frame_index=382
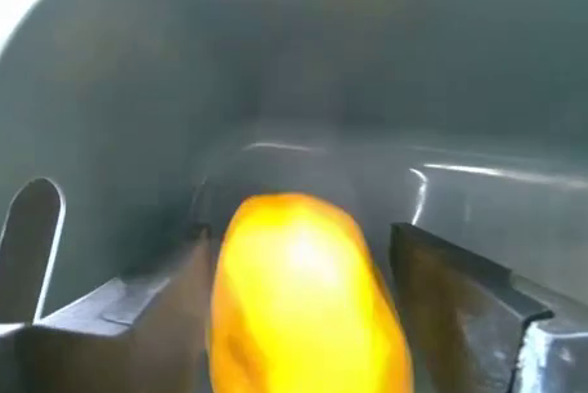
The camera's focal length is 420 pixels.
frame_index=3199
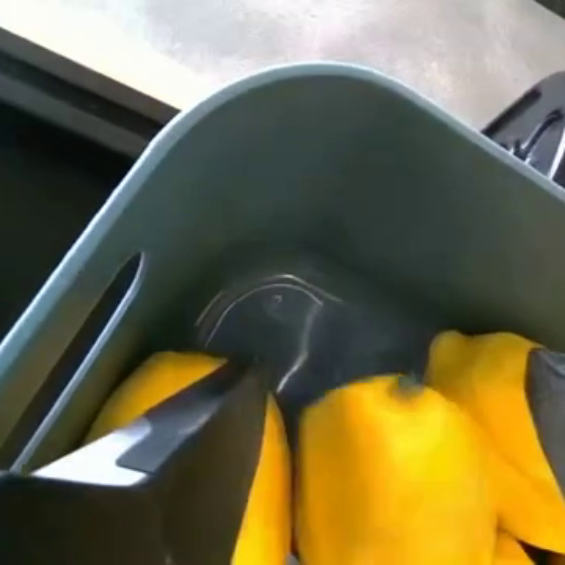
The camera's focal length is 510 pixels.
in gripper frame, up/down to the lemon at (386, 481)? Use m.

down: 0.022

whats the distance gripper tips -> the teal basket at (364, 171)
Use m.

0.046

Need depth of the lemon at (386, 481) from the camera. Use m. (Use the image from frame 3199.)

0.108

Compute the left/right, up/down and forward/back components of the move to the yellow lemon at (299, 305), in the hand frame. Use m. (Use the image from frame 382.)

left: 0.004 / down: 0.006 / back: 0.018

